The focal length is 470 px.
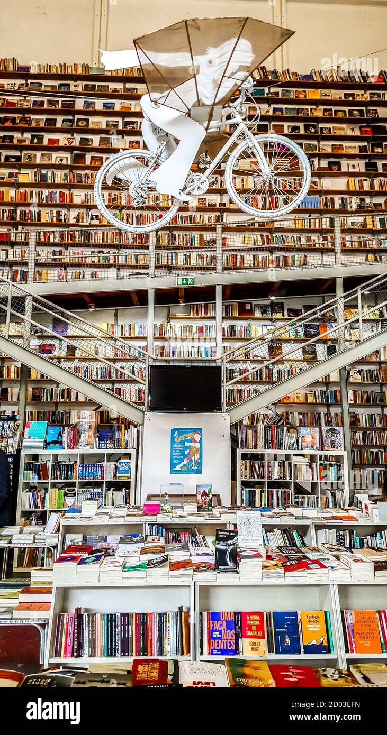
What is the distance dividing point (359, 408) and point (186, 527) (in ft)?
14.6

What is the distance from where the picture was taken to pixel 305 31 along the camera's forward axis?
7.03m

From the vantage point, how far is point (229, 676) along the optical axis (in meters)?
1.73

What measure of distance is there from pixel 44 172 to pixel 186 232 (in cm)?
242

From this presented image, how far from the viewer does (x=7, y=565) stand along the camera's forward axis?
5.02 m

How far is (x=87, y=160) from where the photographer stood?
7441mm

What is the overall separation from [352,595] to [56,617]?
144 cm

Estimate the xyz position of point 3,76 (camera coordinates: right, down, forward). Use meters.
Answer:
(-3.07, -4.70, 7.56)

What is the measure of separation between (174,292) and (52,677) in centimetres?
552

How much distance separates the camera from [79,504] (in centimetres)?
557

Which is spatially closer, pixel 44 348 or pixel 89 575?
pixel 89 575

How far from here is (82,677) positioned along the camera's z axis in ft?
5.57

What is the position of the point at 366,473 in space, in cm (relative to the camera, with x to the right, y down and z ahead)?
(245, 151, 666)

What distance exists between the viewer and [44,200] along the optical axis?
726cm

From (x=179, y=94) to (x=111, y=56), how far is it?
54 cm

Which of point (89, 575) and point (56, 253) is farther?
point (56, 253)

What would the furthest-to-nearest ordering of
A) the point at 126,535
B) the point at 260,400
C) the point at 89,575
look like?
the point at 260,400
the point at 126,535
the point at 89,575

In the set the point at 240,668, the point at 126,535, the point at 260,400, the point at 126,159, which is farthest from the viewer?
the point at 260,400

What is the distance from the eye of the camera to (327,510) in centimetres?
378

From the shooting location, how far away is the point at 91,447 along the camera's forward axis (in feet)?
19.7

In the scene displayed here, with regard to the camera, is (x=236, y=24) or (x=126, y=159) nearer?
(x=236, y=24)

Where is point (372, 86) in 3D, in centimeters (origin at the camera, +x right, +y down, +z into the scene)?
(298, -467, 777)

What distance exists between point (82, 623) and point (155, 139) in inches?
122
